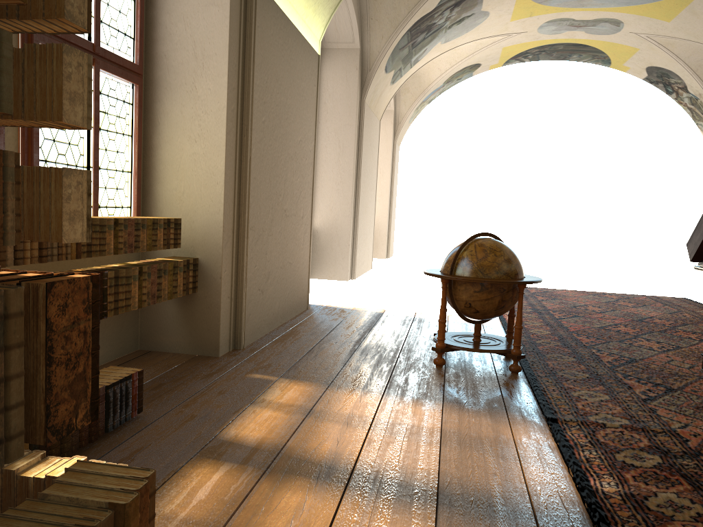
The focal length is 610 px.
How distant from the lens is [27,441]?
214 cm

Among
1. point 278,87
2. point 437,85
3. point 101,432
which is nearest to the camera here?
point 101,432

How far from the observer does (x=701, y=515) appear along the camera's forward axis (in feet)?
10.9

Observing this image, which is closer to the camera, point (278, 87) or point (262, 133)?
point (262, 133)

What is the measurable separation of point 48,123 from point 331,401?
3.43 m

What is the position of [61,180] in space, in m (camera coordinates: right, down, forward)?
(-1.01, -0.33, 2.12)

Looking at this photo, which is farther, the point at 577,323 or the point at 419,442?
the point at 577,323

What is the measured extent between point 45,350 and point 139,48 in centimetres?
474

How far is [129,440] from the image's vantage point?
4034mm

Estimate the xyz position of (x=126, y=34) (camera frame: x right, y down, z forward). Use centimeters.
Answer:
(-216, -231, 584)

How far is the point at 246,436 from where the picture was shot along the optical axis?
421 cm

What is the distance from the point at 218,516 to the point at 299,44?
679 centimetres

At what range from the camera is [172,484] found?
3.43 meters

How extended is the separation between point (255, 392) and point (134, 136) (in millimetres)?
2898

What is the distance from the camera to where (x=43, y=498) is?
81.5 inches

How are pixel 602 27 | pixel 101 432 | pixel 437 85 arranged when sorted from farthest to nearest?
pixel 437 85 → pixel 602 27 → pixel 101 432

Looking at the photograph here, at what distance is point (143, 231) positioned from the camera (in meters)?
5.15

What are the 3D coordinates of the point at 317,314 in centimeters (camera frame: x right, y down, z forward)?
(-52, 60, 933)

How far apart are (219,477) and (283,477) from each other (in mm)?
374

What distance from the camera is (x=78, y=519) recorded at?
1.92 m

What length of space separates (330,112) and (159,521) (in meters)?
11.9

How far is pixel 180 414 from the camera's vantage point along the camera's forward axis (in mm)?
4585

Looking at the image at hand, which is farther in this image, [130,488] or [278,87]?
[278,87]
